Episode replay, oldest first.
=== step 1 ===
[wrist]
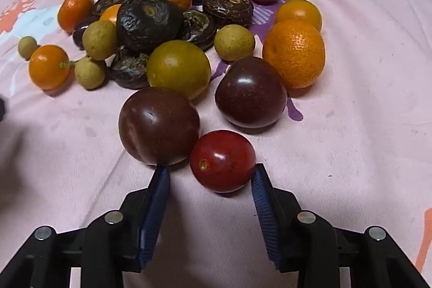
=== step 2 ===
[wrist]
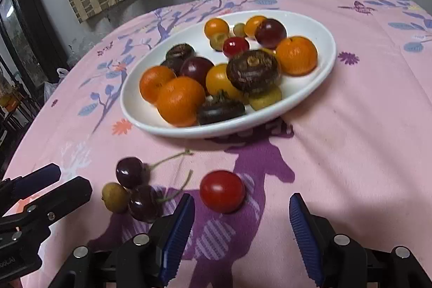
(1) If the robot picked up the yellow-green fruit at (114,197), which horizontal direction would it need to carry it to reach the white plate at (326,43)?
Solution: right
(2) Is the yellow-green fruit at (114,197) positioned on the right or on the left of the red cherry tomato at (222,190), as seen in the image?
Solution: left
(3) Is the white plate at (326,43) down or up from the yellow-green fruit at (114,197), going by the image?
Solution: up
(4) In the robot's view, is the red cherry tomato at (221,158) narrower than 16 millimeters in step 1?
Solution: no
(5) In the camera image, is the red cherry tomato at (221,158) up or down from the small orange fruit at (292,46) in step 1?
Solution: down
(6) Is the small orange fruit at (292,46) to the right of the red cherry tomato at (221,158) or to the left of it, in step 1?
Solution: right
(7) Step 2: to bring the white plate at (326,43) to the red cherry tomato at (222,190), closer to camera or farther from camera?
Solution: closer
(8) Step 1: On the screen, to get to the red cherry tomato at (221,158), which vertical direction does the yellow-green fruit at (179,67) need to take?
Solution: down
